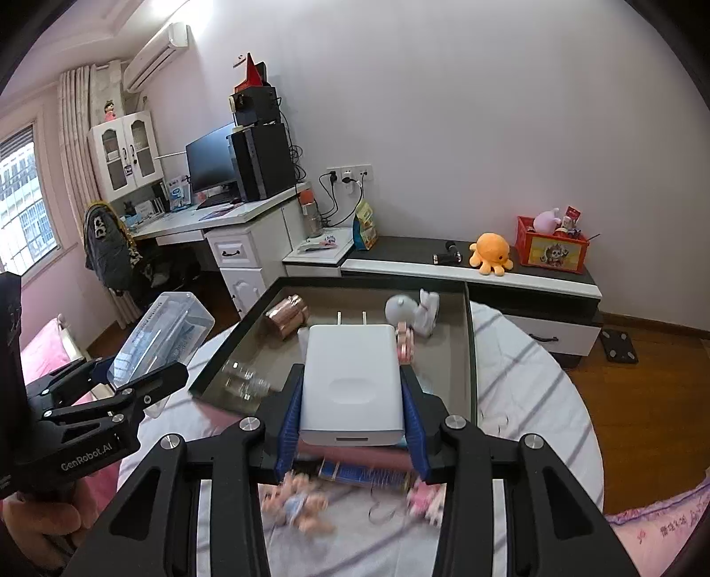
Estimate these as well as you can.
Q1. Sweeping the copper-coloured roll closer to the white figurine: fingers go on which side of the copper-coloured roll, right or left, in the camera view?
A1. left

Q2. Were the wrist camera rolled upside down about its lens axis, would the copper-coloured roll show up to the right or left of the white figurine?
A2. right

